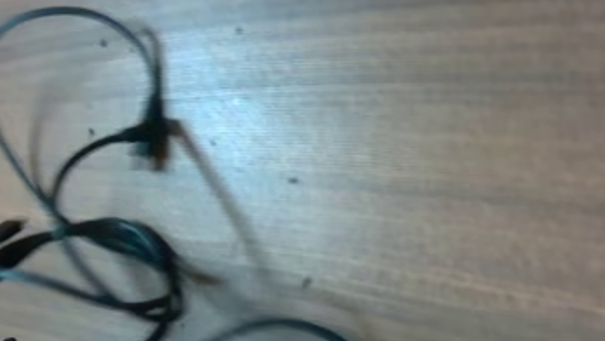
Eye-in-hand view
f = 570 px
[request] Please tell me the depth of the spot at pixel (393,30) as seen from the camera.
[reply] 31.8 cm
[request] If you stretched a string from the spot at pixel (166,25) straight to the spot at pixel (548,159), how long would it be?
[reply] 25.6 cm
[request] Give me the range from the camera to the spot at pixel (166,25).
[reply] 38.7 cm
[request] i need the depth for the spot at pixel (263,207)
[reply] 34.7 cm
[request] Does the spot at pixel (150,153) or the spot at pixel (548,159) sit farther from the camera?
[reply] The spot at pixel (150,153)
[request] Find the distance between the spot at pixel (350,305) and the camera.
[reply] 32.1 cm
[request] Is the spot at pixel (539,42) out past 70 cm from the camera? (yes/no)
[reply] No
